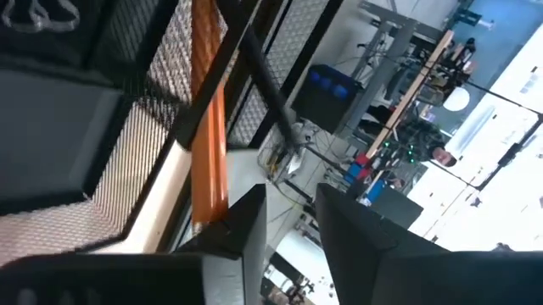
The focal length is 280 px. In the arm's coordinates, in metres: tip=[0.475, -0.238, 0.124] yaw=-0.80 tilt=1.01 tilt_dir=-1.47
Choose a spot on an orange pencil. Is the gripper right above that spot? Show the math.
Orange pencil: pixel (208, 119)
Spot straight below the gripper: (114, 68)
Gap right in the picture: about -0.011 m (measured in the arm's xy plane; from this camera angle, the point appears right of the landing spot)
Gap up in the picture: about 0.032 m (measured in the arm's xy plane; from this camera angle, the point appears below the landing spot)
Picture right, in the arm's axes = (cos(yaw), sin(yaw)) = (cos(-0.80), sin(-0.80)) = (0.697, -0.717)
Picture up, in the arm's axes = (-sin(yaw), cos(yaw)) = (0.717, 0.697)
Move = gap right * picture right + gap up * picture up = -0.011 * (0.697, -0.717) + 0.032 * (0.717, 0.697) = (0.015, 0.030) m
Goal = tip + move = (0.475, -0.238) + (0.015, 0.030) = (0.490, -0.208) m
Length of the move = sqrt(0.015^2 + 0.030^2) = 0.034 m
Lined up (within 0.02 m)? 0.034 >= 0.02, so no
